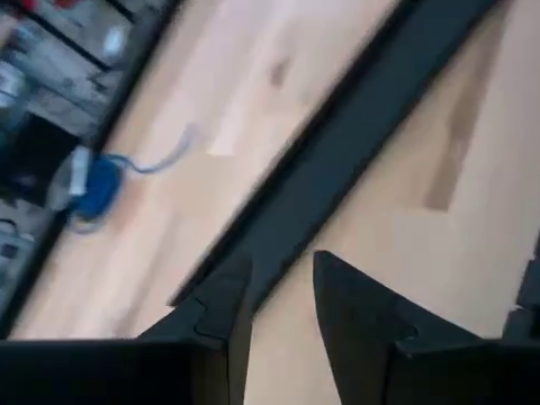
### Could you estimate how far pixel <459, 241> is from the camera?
The distance between the lens and pixel <459, 241> is 148mm.

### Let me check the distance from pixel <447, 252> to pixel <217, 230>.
Between pixel <447, 252> and pixel <217, 230>, the distance is 138mm.

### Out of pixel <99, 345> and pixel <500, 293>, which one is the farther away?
Comparing pixel <500, 293> and pixel <99, 345>, the more distant object is pixel <500, 293>.

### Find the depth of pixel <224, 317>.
The camera is separated from pixel <224, 317> by 65mm.

